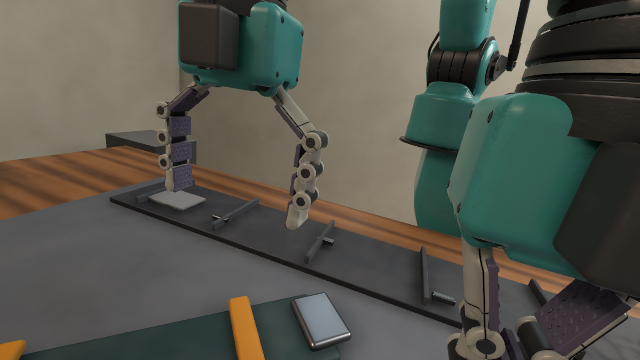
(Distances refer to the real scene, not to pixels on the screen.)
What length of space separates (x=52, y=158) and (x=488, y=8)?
0.894 meters

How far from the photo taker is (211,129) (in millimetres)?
2589

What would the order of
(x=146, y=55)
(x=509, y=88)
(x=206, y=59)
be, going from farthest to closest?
(x=146, y=55) > (x=509, y=88) > (x=206, y=59)

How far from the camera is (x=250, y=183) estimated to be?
0.600 m

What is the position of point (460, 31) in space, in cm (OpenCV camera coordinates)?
(24.7, -26.2, 46.5)

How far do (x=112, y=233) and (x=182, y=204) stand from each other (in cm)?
9.0

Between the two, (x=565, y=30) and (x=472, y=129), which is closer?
(x=565, y=30)

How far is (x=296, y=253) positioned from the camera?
1.103 feet

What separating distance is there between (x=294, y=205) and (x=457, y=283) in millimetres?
248

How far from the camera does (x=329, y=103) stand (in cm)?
214.5

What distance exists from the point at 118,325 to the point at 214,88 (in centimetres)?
258.0

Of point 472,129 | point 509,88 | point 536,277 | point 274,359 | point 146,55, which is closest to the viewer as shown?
point 472,129

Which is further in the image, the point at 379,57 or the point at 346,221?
the point at 379,57

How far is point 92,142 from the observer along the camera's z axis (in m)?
1.988

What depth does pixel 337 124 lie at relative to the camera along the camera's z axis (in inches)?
85.28

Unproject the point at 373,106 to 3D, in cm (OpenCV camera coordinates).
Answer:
(41.3, -56.7, 203.9)

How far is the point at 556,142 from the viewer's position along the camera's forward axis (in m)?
0.078

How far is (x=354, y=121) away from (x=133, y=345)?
2.051m

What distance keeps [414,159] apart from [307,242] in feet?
6.057

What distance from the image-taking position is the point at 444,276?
33.8 centimetres

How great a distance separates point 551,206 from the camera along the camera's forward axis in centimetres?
8.3

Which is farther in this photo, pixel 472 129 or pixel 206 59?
pixel 206 59

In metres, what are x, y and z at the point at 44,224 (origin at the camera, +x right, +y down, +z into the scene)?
(-0.343, 0.055, 0.329)
